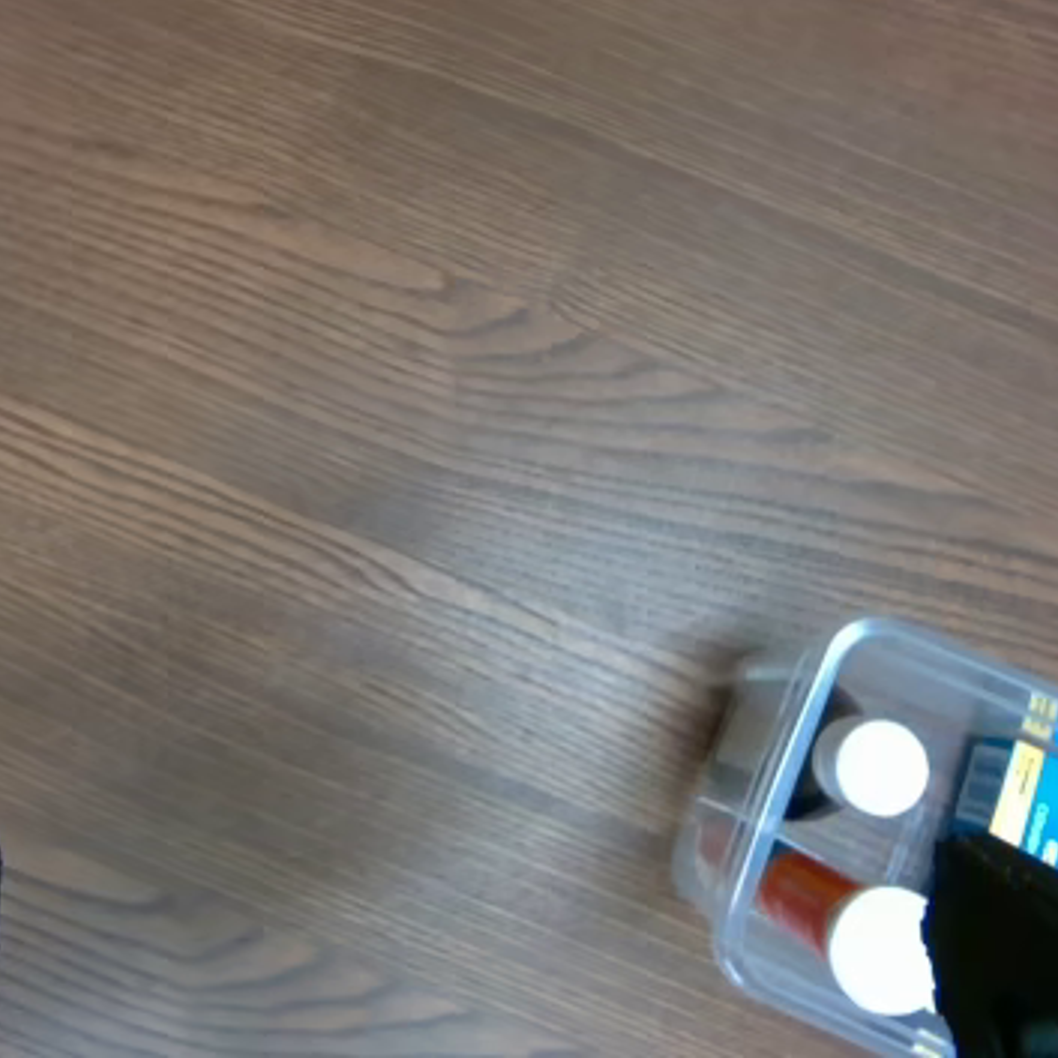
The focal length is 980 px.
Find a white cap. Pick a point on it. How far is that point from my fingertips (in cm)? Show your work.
Where the fingertips would meet: pixel (450, 866), depth ≈ 9.5 cm
White cap: pixel (870, 756), depth ≈ 30.2 cm
Ahead = object depth - fingertip depth = 30.2 - 9.5 = 20.7 cm
Right of the fingertips ≈ 12.9 cm
Down from the fingertips ≈ 4.0 cm
Distance = √(ahead² + right² + down²) = √(20.7² + 12.9² + 4.0²) = 24.7 cm
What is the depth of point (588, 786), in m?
0.409
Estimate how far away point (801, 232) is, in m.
0.449
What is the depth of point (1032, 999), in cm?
7.9
